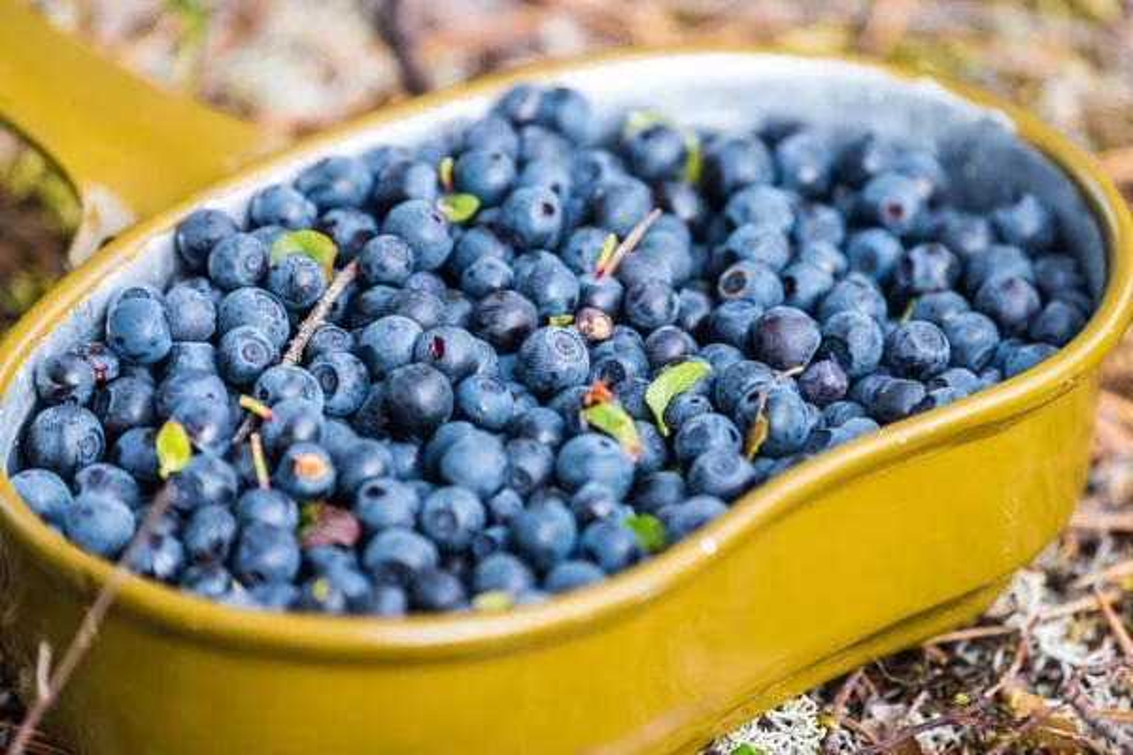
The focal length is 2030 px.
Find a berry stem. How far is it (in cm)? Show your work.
Pixel: (306, 335)
Edge pixels: (235, 442), (355, 259)
Span in pixels = sqrt((355 - 235)**2 + (442 - 259)**2) = 219 px
Real span ~ 2.5 cm
Distance from the camera = focal length * real span / span in pixels = 2030 * 2.5 / 219 = 23.2 cm
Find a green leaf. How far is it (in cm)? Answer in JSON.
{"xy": [673, 387], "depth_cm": 22.7}
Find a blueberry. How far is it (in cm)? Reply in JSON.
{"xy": [65, 440], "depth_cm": 22.0}
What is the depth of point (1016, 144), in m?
0.28
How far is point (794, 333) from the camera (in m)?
0.23
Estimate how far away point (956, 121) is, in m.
0.28
